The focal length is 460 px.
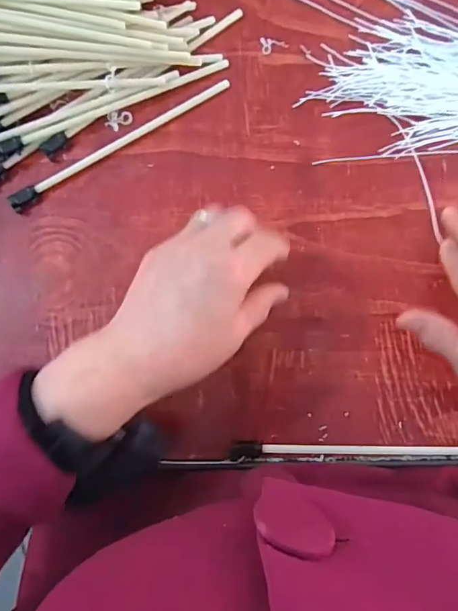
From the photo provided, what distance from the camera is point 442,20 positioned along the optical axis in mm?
385

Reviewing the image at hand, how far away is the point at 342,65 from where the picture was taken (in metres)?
0.375

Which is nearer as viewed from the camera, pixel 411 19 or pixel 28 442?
pixel 28 442

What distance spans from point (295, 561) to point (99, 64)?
370mm

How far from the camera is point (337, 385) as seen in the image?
353 millimetres

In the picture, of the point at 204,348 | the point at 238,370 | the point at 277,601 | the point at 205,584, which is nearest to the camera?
the point at 277,601

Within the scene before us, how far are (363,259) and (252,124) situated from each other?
0.142 metres

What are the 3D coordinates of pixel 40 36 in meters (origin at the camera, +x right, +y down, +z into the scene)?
(-0.142, -0.202, 0.353)

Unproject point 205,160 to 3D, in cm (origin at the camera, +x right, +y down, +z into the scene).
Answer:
(-1.9, -11.6, 37.6)

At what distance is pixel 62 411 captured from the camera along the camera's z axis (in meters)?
0.241

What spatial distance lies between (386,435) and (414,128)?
241mm

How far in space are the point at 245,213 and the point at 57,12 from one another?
0.712 feet

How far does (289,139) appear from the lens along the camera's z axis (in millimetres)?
380

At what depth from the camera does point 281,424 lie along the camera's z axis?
34.9 centimetres

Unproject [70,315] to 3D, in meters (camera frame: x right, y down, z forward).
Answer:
(-0.124, 0.008, 0.361)

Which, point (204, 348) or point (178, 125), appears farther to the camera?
point (178, 125)

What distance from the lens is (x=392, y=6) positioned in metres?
0.391

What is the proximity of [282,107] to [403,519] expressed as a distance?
312 millimetres

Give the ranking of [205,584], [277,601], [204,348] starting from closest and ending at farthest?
[277,601]
[205,584]
[204,348]

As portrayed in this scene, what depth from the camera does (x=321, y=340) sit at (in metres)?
0.358

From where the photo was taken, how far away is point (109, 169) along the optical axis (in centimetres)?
37.9

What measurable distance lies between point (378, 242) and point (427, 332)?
0.281ft

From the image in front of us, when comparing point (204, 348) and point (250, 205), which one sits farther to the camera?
point (250, 205)
